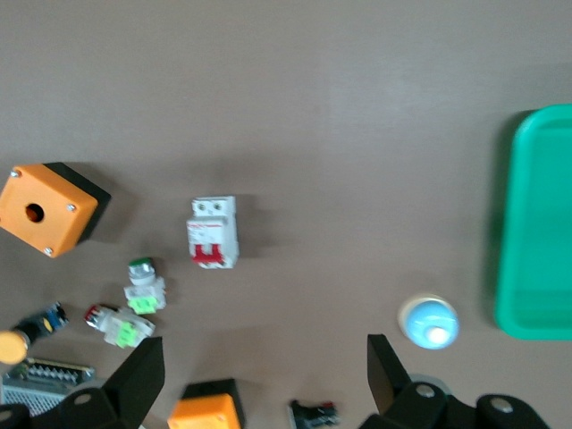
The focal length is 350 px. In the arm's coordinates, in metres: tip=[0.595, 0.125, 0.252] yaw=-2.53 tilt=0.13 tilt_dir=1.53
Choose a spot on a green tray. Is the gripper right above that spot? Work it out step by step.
Green tray: at (534, 273)
Going straight down, the gripper lands at: (293, 219)
Error right in the picture ≈ 0.288 m
Error up in the picture ≈ -0.066 m
Picture right, in the arm's axes = (cos(yaw), sin(yaw)) = (cos(-2.53), sin(-2.53)) = (-0.819, -0.574)
Picture up, in the arm's axes = (-sin(yaw), cos(yaw)) = (0.574, -0.819)
Move = error right · picture right + error up · picture up = 0.288 · (-0.819, -0.574) + (-0.066) · (0.574, -0.819) = (-0.274, -0.111) m
Goal = tip + move = (0.595, 0.125) + (-0.274, -0.111) = (0.321, 0.014) m
Length of the move = √((-0.274)² + (-0.111)²) = 0.296 m
Lined up (within 0.02 m)? 0.296 ≥ 0.02, so no
